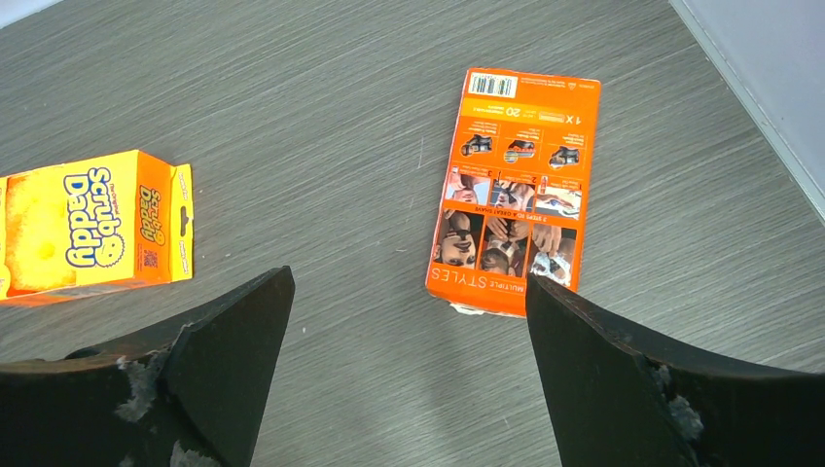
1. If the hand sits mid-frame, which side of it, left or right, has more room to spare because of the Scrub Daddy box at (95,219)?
right
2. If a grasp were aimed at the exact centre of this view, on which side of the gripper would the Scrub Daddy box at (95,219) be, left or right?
left
